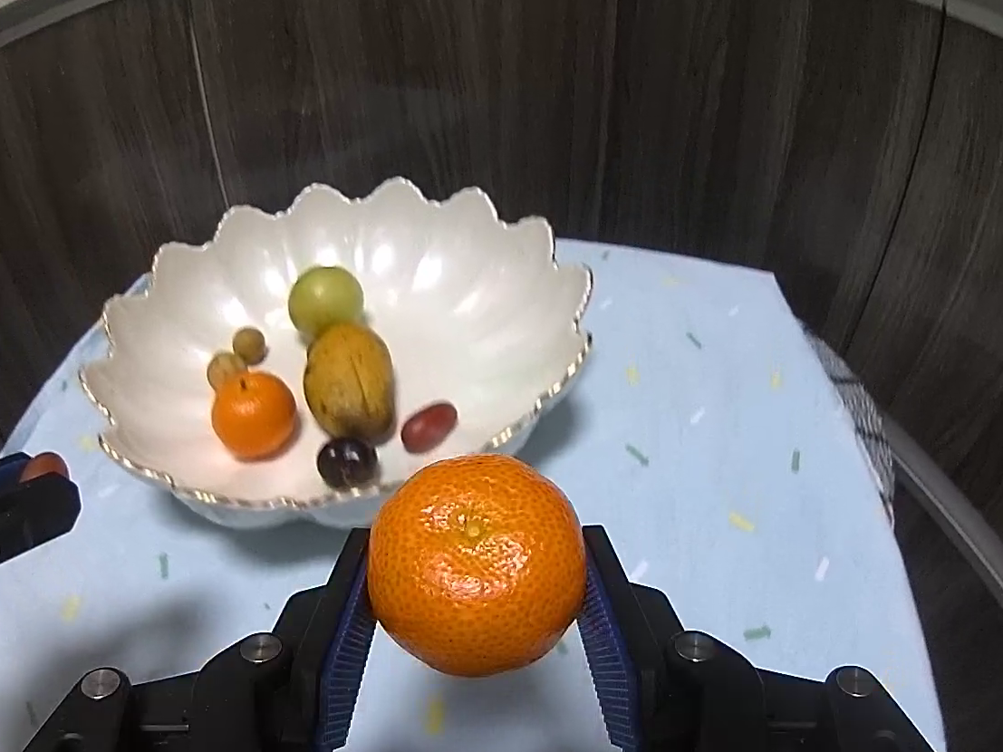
Q: Considering only the orange near (478, 562) and the green round fruit near (328, 296), is the orange near (478, 562) in the foreground or the background?
A. the background
B. the foreground
A: B
Q: Reading the picture as a north-up map, is the orange near (478, 562) further north than the green round fruit near (328, 296)?
A. yes
B. no
A: B
Q: In a re-render with exponential distance fog, which would show stronger contrast, the green round fruit near (328, 296) or the orange near (478, 562)?
A. the orange
B. the green round fruit
A: A
